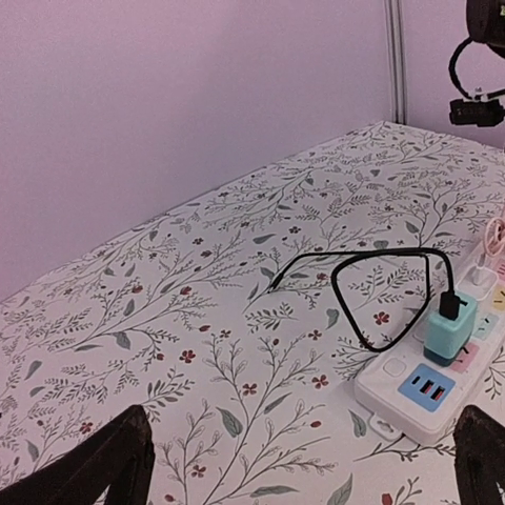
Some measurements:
> how far is the power strip @ (416, 397) in front of gripper along the direction its pointing
Use a full sentence.
The approach depth from the fingertips to the power strip @ (416, 397) is about 10.9 centimeters.
> L/R offset to the power strip @ (416, 397) from the tips? Use a full sentence.
Lining my fingers up with the power strip @ (416, 397) takes a sideways move of 8.3 centimeters to the right.
